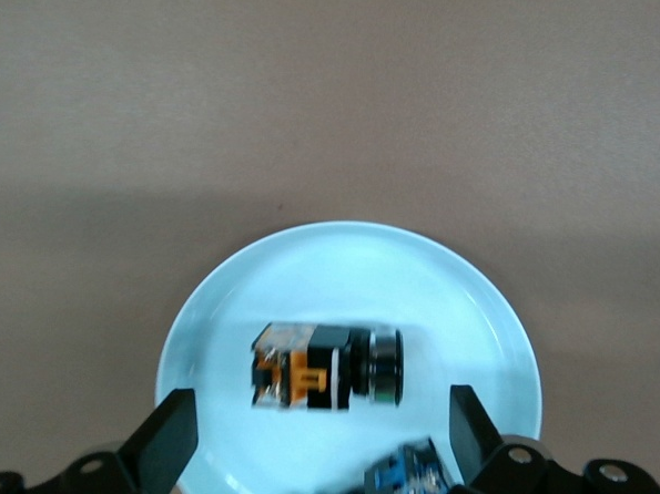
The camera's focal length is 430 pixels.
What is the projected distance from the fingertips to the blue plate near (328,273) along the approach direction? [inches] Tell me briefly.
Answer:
The blue plate is 2.1 in ahead.
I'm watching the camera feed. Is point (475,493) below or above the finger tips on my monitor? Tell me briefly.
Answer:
In the picture, point (475,493) is below the finger tips.
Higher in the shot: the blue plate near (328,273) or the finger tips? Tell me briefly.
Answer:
In the shot, the blue plate near (328,273) appears higher than the finger tips.
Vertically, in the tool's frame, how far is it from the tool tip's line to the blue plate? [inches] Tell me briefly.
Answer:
Offset is 1.5 in up.
